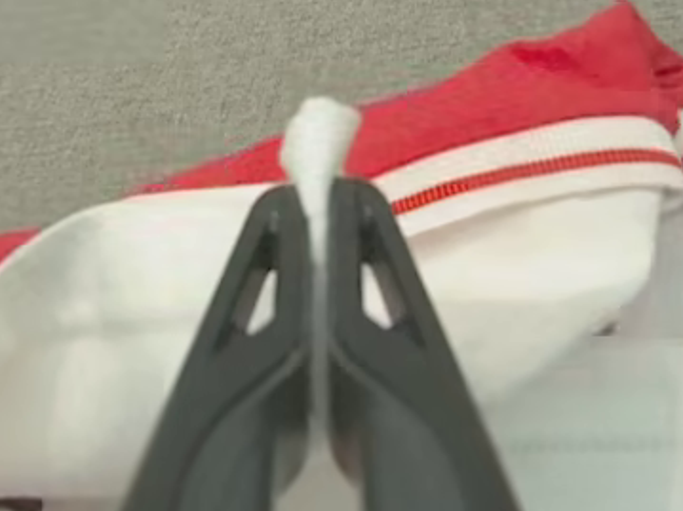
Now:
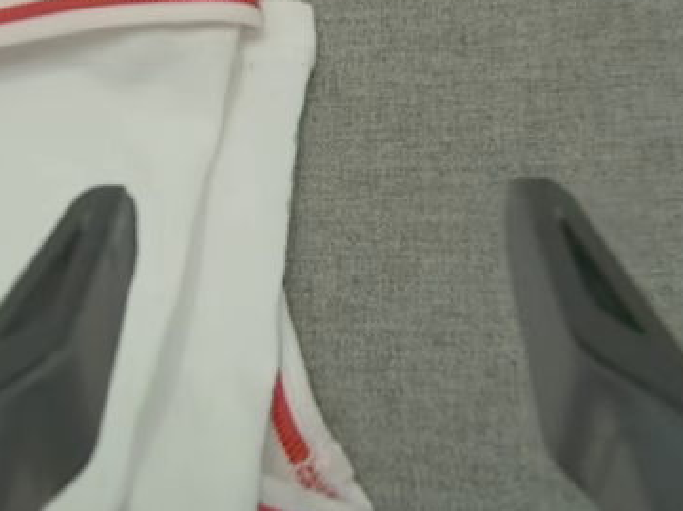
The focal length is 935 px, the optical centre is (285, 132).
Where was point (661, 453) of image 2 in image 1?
on the gripper
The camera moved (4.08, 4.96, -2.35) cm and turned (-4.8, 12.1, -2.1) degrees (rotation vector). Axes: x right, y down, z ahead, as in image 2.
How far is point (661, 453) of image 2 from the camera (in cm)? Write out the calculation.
Same point in image 1: it moves with the camera, so can't triangulate
Depth ~ 7.2 cm
